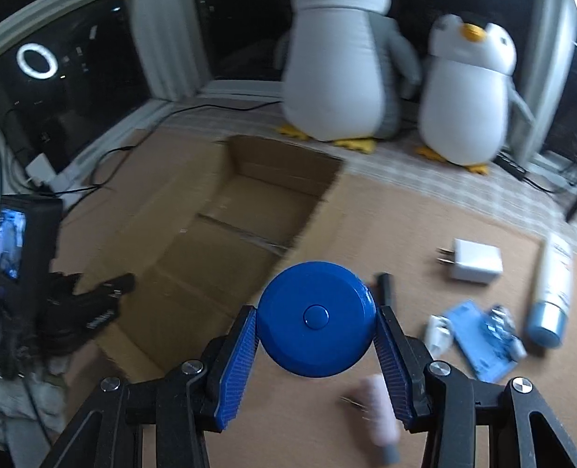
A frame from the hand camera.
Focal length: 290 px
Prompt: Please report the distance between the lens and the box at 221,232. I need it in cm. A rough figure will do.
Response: 31 centimetres

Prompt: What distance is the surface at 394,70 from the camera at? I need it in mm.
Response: 320 millimetres

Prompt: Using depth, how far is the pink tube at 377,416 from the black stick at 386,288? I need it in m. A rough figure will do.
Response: 0.11 metres

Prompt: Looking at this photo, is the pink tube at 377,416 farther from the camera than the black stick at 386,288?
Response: no

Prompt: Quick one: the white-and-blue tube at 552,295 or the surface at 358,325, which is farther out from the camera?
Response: the white-and-blue tube at 552,295

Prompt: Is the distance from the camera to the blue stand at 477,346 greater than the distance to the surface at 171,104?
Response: no

